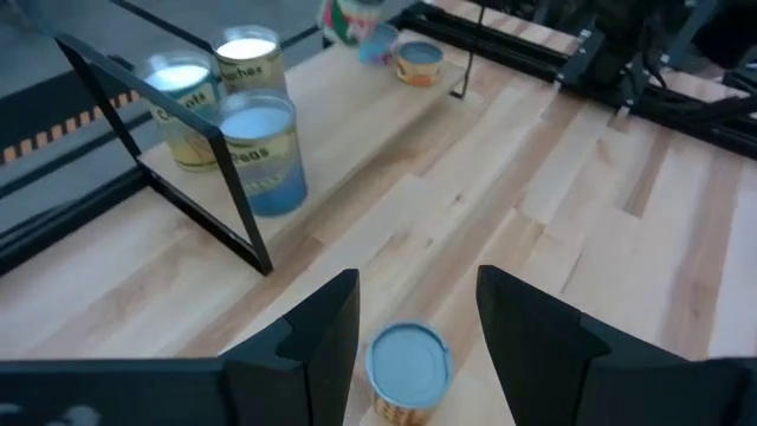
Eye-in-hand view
how much left or right till im lined up with the shelf board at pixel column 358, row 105
(A) 4 centimeters right (B) 4 centimeters left
(B) 4 centimeters left
To aim straight at the shelf board, how far up or down in the tool frame should the gripper travel?
(A) 2 centimeters down (B) 2 centimeters up
(B) 2 centimeters up
How far forward is the shelf board, measured from the fingertips along where the gripper points?
(A) 191 centimeters (B) 42 centimeters (C) 20 centimeters (D) 90 centimeters
(B) 42 centimeters
